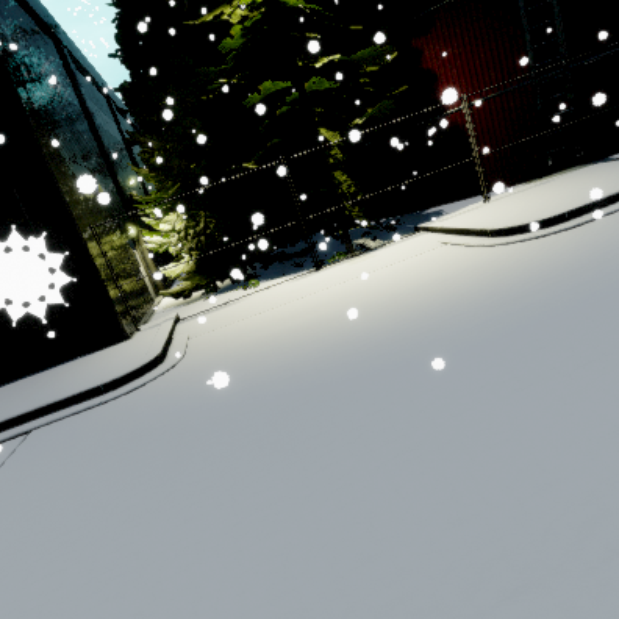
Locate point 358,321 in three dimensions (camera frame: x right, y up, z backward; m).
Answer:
(0.82, -0.24, -8.45)

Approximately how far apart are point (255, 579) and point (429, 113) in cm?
1756

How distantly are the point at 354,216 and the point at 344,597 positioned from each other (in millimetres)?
13812

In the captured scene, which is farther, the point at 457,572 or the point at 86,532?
the point at 86,532

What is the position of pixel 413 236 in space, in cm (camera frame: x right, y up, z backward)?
(288, 196, -1420)

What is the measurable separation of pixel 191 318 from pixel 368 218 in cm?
642

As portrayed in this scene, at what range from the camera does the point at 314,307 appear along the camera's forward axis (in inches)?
412

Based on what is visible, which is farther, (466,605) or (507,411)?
(507,411)

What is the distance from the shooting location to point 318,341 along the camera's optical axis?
8.08 metres

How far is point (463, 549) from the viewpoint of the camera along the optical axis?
297cm

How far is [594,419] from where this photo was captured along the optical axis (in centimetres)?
380

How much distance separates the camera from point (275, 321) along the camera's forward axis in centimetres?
1042

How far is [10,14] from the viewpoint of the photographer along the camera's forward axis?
46.9 ft

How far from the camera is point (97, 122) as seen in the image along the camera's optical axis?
22108 mm

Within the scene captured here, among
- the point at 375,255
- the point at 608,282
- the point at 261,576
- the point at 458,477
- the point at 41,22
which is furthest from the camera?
the point at 41,22

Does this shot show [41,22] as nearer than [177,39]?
No

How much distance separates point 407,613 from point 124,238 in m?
17.5

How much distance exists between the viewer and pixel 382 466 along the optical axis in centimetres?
409

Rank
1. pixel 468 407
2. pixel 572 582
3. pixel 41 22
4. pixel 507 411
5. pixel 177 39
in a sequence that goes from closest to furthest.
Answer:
pixel 572 582, pixel 507 411, pixel 468 407, pixel 177 39, pixel 41 22

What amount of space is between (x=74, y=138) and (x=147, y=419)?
1265 centimetres

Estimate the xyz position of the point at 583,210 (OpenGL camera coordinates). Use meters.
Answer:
(5.37, 1.89, -10.11)

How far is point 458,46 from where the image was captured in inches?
661

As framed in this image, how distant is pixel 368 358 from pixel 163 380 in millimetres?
4117
